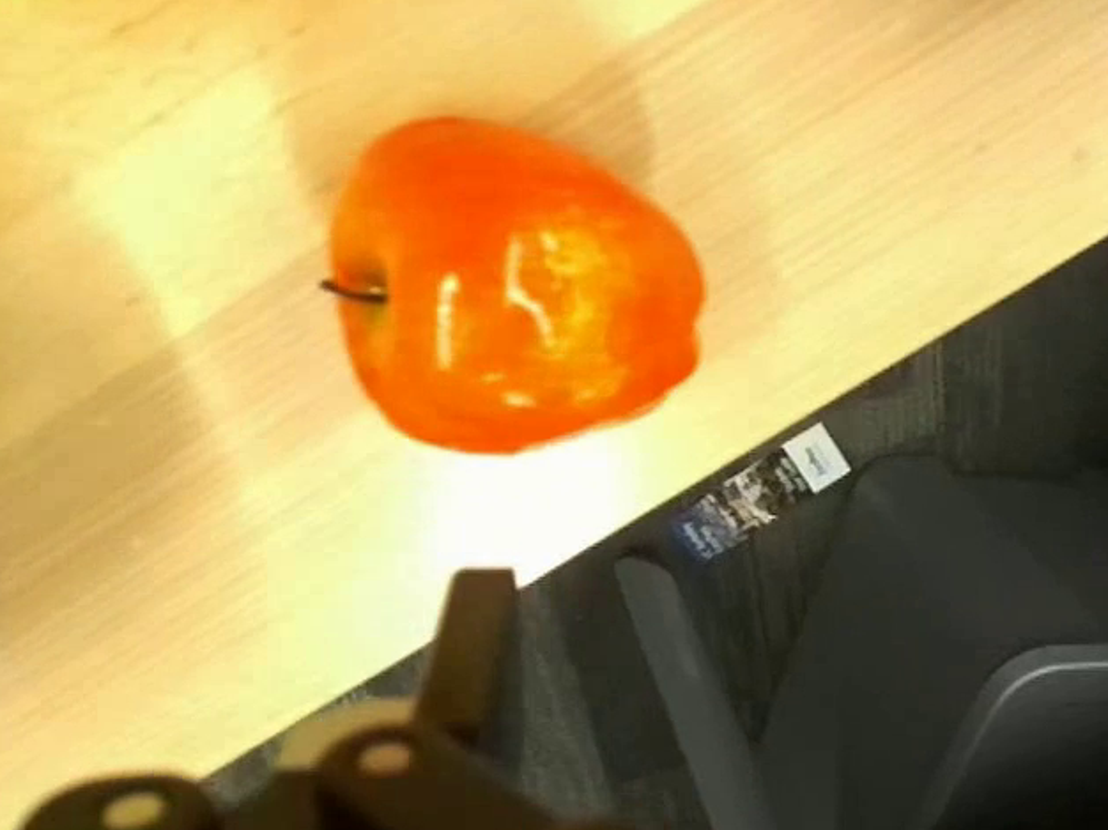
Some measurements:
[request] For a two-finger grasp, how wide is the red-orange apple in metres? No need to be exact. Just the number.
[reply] 0.08
